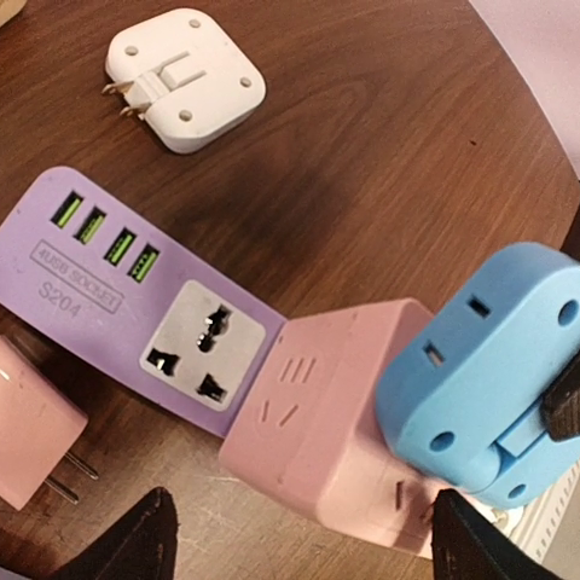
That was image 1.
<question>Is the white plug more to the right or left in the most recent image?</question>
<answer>Left</answer>
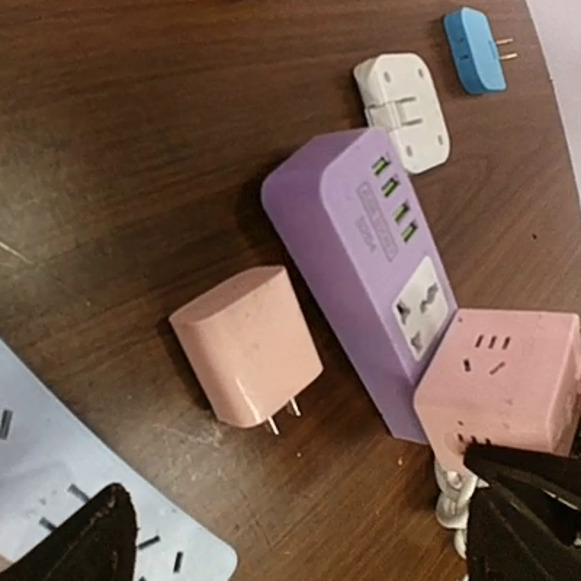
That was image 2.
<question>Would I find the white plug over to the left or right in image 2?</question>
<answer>Right</answer>
